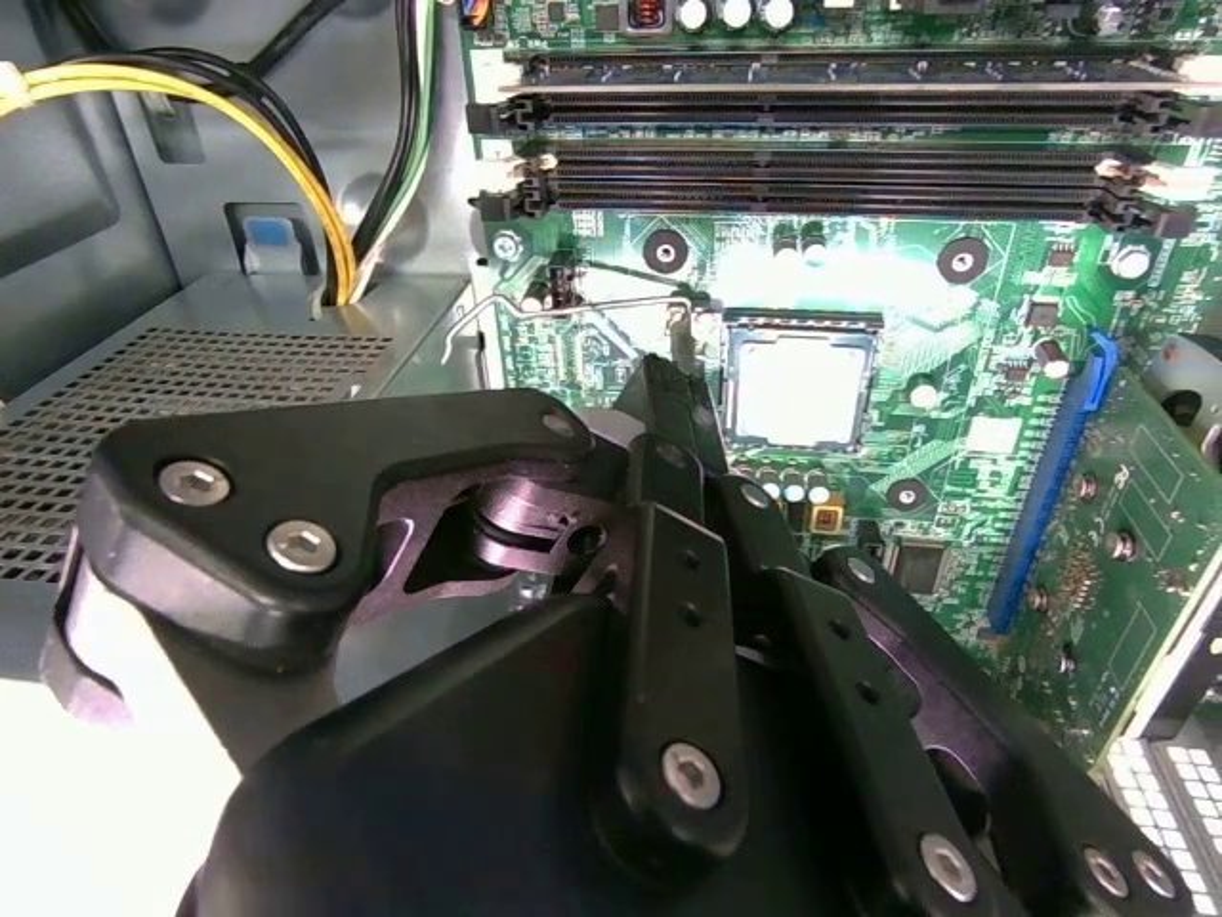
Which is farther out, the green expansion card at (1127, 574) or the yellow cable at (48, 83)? It would be the green expansion card.
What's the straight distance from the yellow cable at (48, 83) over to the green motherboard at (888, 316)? It's about 18.9 cm.
